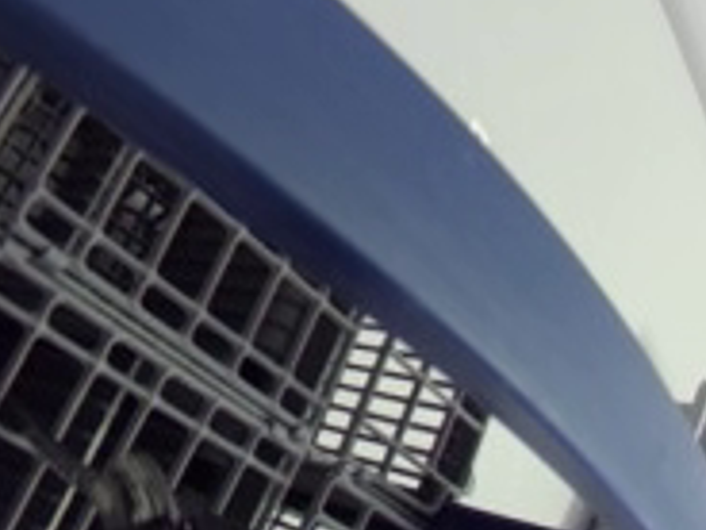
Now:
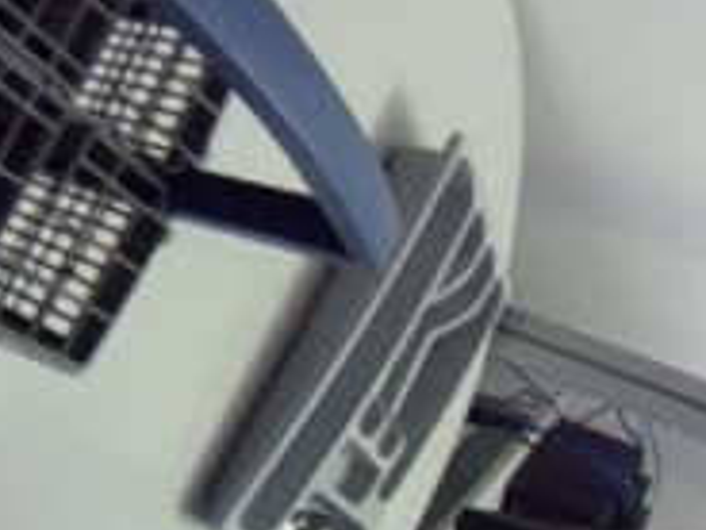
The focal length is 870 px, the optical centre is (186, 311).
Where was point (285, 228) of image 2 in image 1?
out of view
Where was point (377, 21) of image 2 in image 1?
[617, 265]
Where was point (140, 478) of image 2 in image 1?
out of view
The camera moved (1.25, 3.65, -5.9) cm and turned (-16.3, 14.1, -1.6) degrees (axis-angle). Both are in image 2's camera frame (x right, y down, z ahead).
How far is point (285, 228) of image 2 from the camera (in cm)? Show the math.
In image 1: out of view, so can't triangulate
Estimated depth ≈ 26.9 cm
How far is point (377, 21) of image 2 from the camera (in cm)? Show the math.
In image 1: (617, 265)
Lens distortion: too large to triangulate
Estimated depth ≈ 61.0 cm
